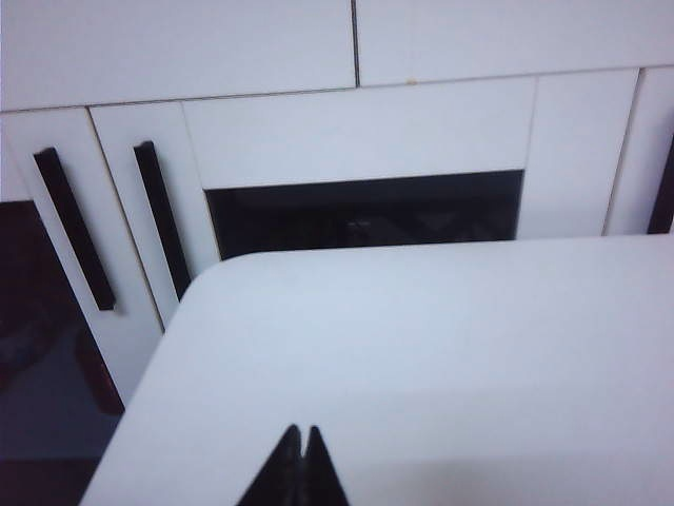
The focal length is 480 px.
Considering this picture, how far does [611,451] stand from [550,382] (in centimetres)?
4.1

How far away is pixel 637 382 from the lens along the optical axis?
0.748 ft

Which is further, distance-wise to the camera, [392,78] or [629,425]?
[392,78]

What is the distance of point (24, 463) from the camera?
1.948 feet

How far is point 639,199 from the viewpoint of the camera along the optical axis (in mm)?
379

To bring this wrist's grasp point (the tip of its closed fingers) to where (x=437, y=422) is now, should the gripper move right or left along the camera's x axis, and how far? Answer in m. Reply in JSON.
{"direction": "right", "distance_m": 0.052}

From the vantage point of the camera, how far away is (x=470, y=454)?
0.666 feet

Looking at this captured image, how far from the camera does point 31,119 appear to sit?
13.93 inches

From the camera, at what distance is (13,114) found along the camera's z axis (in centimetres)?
35.2

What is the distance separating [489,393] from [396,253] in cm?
13.5

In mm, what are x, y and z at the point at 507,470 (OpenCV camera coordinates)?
(67, 89, 195)

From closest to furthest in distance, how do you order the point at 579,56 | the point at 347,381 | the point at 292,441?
the point at 292,441 < the point at 347,381 < the point at 579,56

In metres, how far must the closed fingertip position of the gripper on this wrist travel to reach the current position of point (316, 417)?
0.136

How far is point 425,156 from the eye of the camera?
0.365m

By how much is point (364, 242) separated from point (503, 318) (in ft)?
0.519

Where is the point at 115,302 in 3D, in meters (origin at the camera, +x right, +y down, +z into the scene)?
(-0.208, 0.046, 0.439)

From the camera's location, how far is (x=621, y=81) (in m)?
0.334

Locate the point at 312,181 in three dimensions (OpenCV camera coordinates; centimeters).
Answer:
(-2.4, -5.5, 37.7)

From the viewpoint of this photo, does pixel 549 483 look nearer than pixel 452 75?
Yes

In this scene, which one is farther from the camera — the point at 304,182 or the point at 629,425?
the point at 304,182

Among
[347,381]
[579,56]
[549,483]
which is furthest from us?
[579,56]

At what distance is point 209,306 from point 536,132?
26.3 cm

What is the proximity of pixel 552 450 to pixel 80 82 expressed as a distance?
14.44 inches

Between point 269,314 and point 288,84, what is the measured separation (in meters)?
0.162

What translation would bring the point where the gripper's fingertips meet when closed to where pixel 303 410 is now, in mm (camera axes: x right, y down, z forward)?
(-10, 39, 134)

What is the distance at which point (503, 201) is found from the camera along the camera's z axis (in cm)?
38.3

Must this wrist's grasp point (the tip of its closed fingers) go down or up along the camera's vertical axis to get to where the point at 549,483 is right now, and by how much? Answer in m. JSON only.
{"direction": "down", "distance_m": 0.054}
